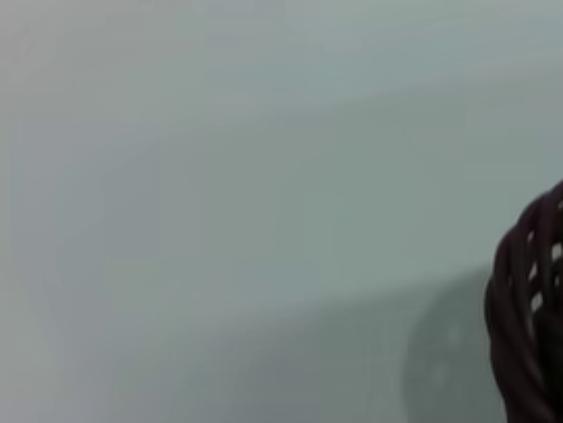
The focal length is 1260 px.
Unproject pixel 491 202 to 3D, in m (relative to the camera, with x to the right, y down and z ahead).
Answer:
(0.052, -0.002, 0.312)

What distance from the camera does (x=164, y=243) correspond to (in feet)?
1.015

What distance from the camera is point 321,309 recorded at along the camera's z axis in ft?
0.968

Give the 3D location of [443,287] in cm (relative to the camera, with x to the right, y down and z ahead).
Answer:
(3.9, 1.8, 29.8)

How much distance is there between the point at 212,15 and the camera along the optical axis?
0.357 meters

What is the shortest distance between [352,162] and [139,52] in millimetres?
70

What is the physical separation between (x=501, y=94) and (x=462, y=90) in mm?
10

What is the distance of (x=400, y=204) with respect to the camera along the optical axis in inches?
12.37

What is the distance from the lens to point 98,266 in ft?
1.003

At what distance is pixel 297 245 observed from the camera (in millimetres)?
307

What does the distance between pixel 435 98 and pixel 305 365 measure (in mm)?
89

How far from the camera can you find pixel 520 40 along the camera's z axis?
347mm

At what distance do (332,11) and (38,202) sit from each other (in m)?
0.100

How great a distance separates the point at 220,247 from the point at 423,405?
0.065m

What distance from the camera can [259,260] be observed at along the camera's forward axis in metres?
0.305

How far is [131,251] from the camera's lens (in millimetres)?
308

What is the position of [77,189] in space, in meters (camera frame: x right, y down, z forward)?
(-0.052, -0.005, 0.321)

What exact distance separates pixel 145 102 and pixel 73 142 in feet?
0.073
